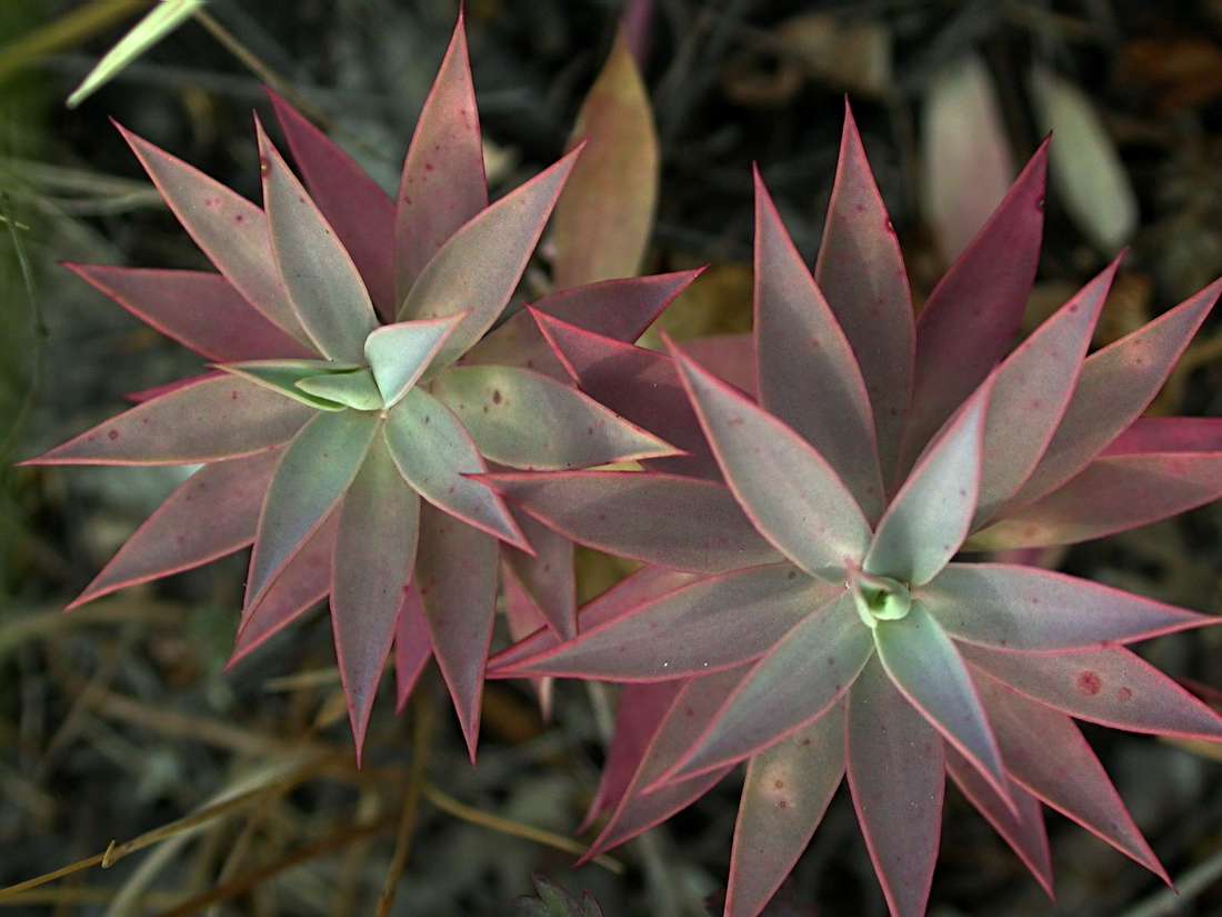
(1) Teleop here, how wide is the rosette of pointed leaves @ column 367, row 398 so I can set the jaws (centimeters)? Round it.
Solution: Around 14 centimeters across.
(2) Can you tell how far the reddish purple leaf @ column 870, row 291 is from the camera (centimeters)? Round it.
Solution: The camera is 28 centimeters from the reddish purple leaf @ column 870, row 291.
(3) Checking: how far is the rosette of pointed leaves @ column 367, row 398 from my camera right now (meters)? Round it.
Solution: I'd estimate 0.28 meters.
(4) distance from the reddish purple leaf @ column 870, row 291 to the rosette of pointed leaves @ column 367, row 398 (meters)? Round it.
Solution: Around 0.10 meters.
